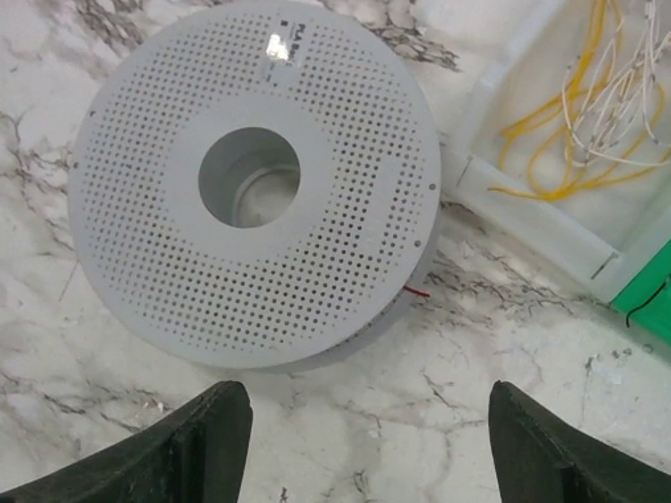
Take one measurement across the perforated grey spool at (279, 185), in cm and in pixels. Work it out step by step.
Real span: about 19.6 cm
Edges: (71, 174), (437, 195)
Span in pixels = sqrt((437 - 71)^2 + (195 - 174)^2) = 367 px
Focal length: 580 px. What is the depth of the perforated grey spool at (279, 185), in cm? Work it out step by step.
Distance = focal length * real span / span in pixels = 580 * 19.6 / 367 = 31.0 cm
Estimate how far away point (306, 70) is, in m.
0.30
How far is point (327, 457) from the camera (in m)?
0.34
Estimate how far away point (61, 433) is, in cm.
35.9
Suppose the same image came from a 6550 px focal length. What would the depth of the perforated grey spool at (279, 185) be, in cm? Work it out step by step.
Distance = focal length * real span / span in pixels = 6550 * 19.6 / 367 = 349.8 cm
